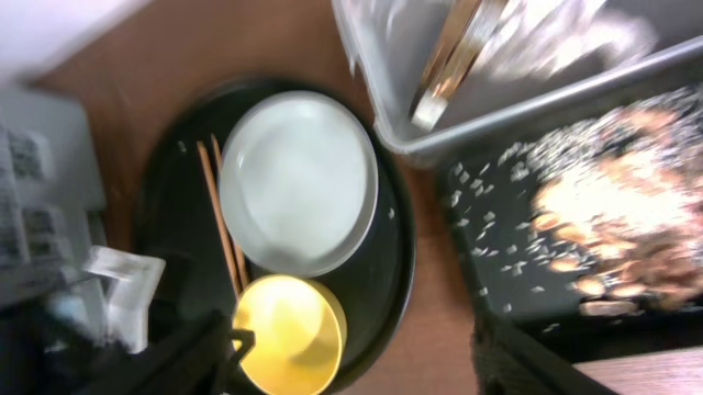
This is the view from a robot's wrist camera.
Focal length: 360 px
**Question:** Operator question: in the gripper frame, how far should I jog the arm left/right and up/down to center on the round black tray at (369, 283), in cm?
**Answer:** Right: 2.0 centimetres, then down: 15.8 centimetres.

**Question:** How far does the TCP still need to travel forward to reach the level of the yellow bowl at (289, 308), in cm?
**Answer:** 23.0 centimetres.

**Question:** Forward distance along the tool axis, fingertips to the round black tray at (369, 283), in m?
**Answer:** 0.220 metres.

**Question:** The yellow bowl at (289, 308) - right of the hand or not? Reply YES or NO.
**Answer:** NO.

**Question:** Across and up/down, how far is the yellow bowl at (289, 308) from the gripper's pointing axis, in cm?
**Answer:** Left: 6.6 centimetres, then down: 20.1 centimetres.

